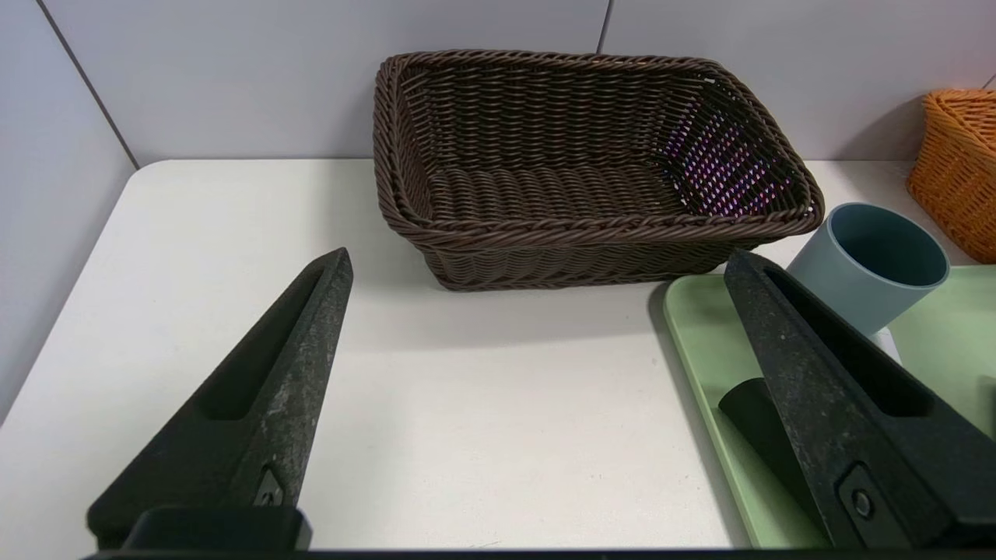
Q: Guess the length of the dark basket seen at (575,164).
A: Looks like 297 mm.
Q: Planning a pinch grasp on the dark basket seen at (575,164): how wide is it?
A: About 192 mm across.
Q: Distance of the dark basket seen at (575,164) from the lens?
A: 471 mm.
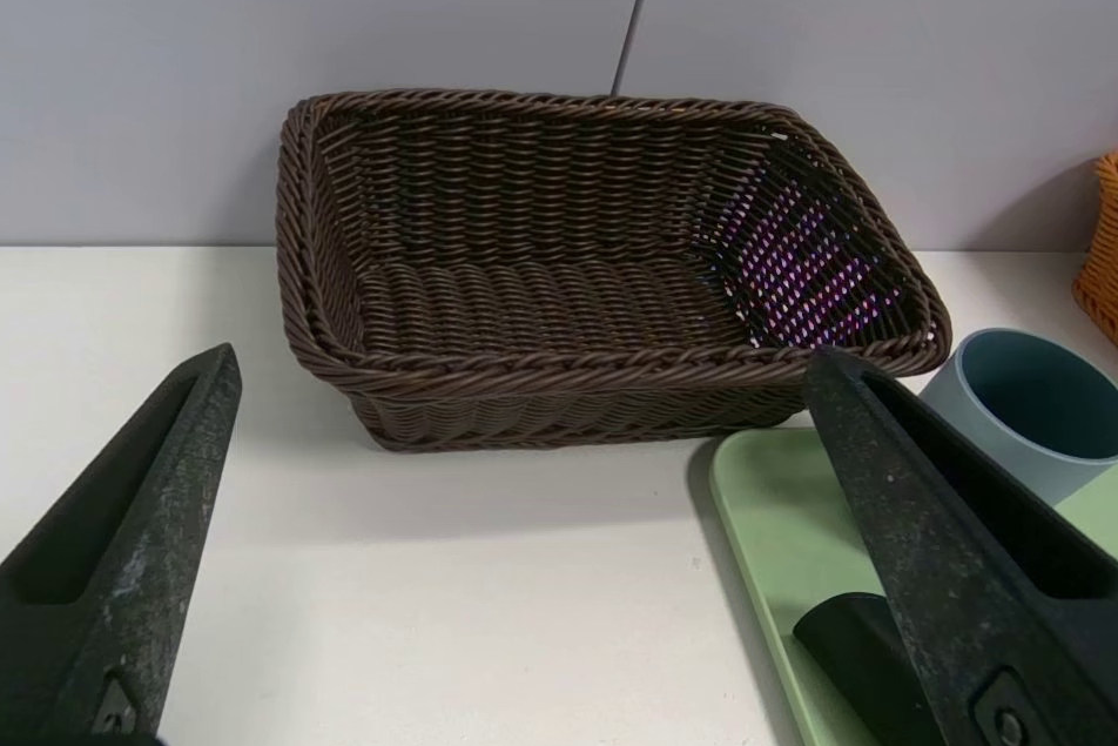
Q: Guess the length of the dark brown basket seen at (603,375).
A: Looks like 299 mm.
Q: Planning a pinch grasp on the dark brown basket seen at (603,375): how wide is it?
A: About 190 mm across.
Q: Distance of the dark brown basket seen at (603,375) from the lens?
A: 297 mm.
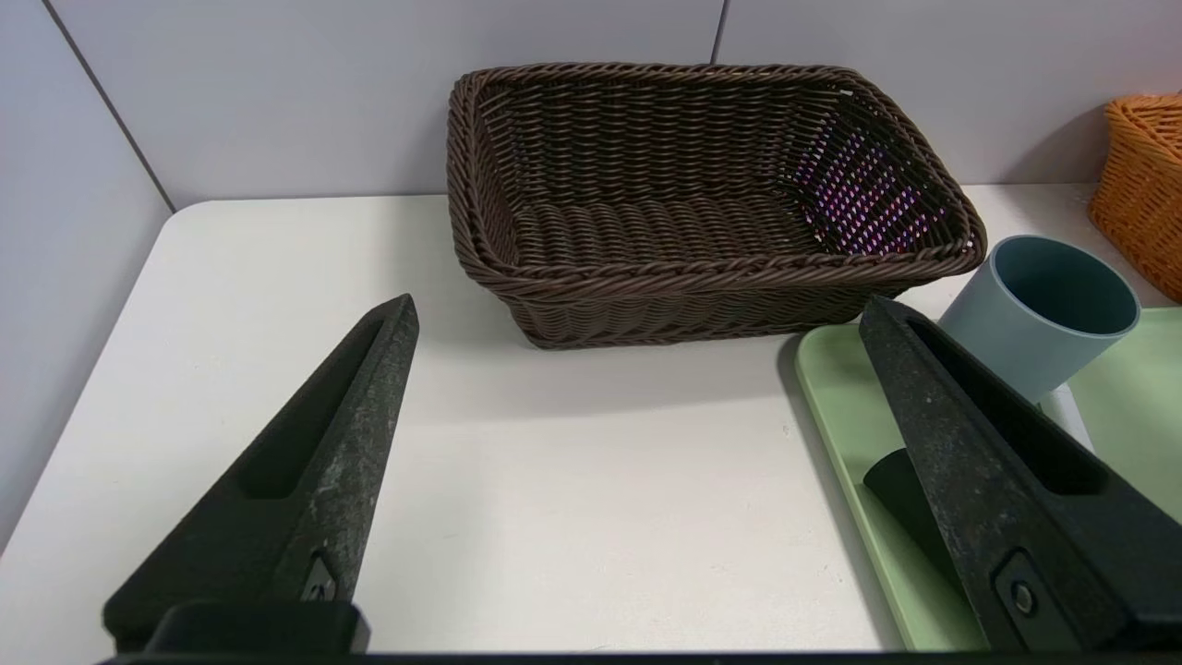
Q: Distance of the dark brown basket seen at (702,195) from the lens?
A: 473 mm.
